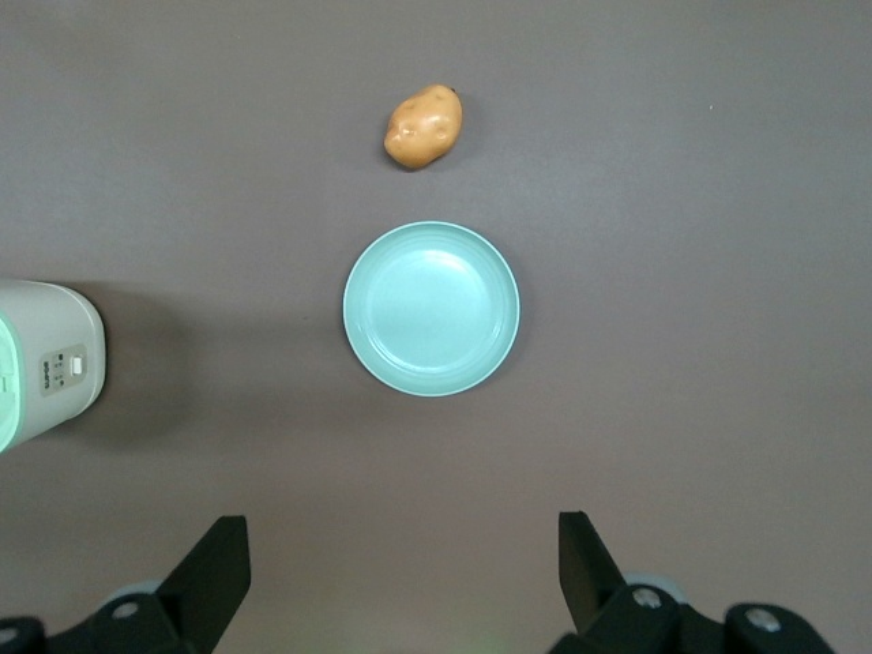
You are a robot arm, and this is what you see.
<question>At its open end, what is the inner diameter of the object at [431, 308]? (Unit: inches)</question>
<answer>7.2</answer>
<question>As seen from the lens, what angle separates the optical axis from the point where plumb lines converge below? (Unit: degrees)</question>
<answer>8</answer>
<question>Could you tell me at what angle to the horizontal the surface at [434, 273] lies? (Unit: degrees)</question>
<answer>1</answer>
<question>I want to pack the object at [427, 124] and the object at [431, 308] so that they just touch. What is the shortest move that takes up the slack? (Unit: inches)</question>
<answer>2.2</answer>
